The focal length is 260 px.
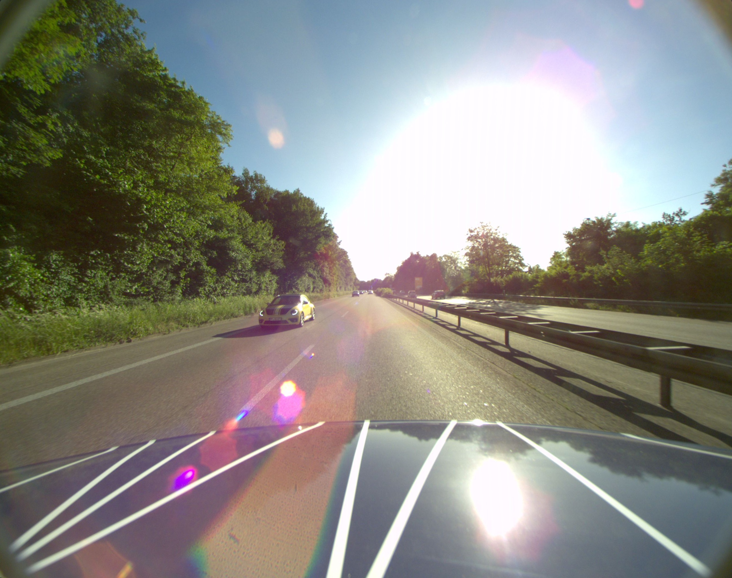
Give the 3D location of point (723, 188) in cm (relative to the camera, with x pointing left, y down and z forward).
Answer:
(-4040, -1173, 2918)

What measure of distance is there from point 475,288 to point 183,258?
48069 millimetres

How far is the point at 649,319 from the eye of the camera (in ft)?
44.1

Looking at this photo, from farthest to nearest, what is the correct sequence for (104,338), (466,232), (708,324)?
(466,232)
(708,324)
(104,338)

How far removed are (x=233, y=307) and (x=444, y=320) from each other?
13165 mm

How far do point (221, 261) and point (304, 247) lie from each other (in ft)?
62.5

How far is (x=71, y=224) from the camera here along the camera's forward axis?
1033 cm

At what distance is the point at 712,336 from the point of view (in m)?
9.15

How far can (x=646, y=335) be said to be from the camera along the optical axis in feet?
31.3

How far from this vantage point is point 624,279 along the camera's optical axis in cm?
1919

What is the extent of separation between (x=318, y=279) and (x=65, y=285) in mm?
47827

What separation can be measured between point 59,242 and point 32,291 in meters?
2.02

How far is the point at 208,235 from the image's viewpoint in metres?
18.7

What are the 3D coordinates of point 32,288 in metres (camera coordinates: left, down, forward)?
(11.44, -0.12, 8.78)

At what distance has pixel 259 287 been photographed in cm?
2615

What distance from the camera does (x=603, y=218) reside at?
118 feet

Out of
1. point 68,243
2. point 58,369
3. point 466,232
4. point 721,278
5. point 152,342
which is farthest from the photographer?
point 466,232

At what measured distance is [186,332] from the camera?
11.6 m

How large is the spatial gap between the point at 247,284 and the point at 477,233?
37744 mm

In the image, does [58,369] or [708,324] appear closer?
[58,369]

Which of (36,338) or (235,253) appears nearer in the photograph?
(36,338)

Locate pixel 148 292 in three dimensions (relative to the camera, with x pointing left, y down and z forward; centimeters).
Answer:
(1170, 4, 1374)

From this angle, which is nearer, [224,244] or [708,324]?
[708,324]
